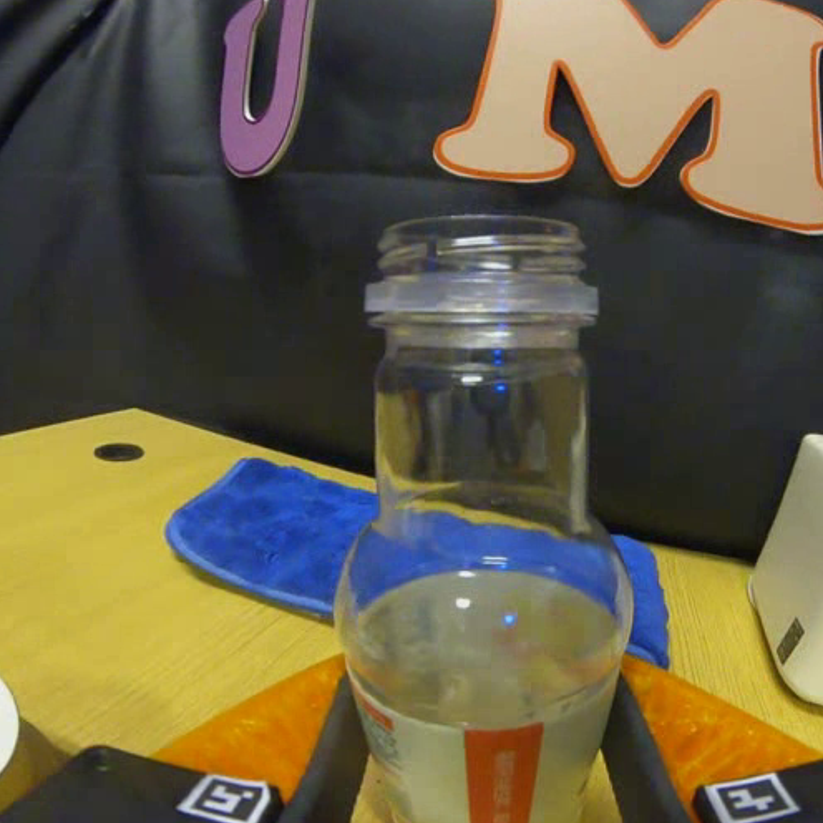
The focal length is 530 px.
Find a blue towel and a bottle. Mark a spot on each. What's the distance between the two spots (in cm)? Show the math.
Blue towel: pixel (266, 530), depth: about 33.5 cm
Bottle: pixel (486, 584), depth: about 8.5 cm
Gap across the image: about 16.0 cm
Depth gap = 33.5 - 8.5 = 25.0 cm
Straight-line distance = sqrt(gap across the image^2 + depth gap^2) = sqrt(16.0^2 + 25.0^2) = 29.7 cm
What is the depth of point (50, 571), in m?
0.247
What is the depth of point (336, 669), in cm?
12.1
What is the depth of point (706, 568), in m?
0.434
